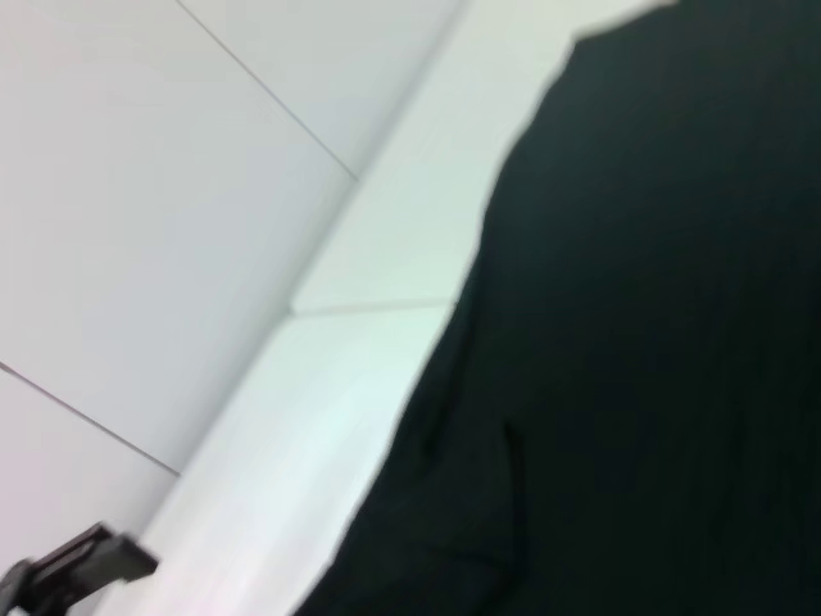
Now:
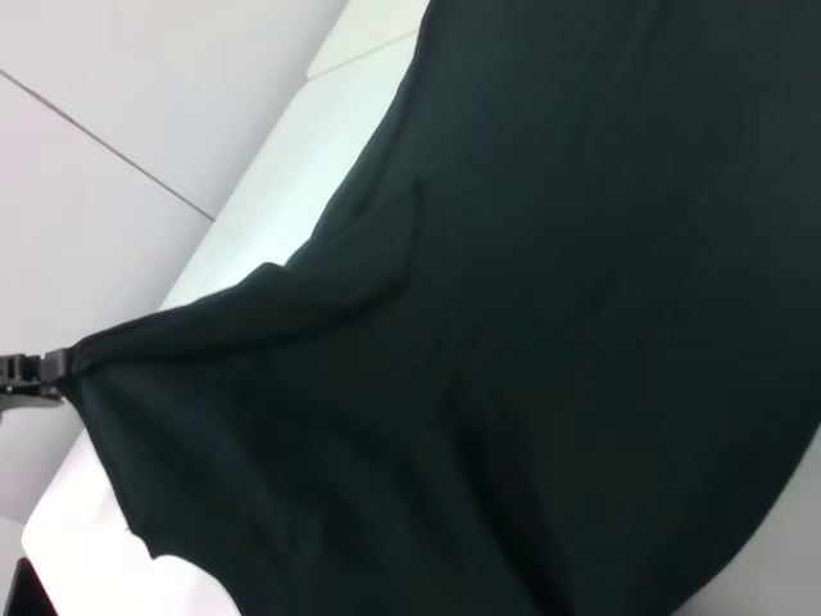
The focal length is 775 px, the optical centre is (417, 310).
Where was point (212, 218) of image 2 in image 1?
[177, 473]
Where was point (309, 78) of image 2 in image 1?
[296, 313]
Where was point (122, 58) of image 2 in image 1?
[83, 293]
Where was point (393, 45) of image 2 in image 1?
[407, 311]
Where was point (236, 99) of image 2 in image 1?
[214, 329]
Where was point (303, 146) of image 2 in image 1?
[294, 417]
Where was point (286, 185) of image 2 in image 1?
[272, 471]
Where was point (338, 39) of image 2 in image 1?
[335, 269]
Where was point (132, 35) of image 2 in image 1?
[98, 266]
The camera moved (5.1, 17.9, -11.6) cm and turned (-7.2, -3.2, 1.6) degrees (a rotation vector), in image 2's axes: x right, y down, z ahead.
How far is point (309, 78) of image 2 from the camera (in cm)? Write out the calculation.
Same point in image 1: (296, 313)
Lens distortion: small
Without the rotation = (296, 313) rotated by (7.2, 3.2, -1.6) degrees = (338, 218)
Parallax in y = 218 - 78 = 140 px
Pixels from centre = 218 - 310 = -92 px
Depth = (focal length * move down - pixels from centre * move ahead) / parallax = (775 * 17.9 - (-92) * (-11.6)) / 140 = (13872.5 - 1067.2) / 140 = 12805.3 / 140 = 91.5 cm
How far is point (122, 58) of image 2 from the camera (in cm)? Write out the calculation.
Same point in image 1: (83, 293)
Lens distortion: small
Without the rotation = (83, 293) rotated by (7.2, 3.2, -1.6) degrees = (129, 205)
Parallax in y = 205 - 58 = 147 px
Pixels from centre = 205 - 310 = -105 px
Depth = (focal length * move down - pixels from centre * move ahead) / parallax = (775 * 17.9 - (-105) * (-11.6)) / 147 = (13872.5 - 1218) / 147 = 12654.5 / 147 = 86.1 cm
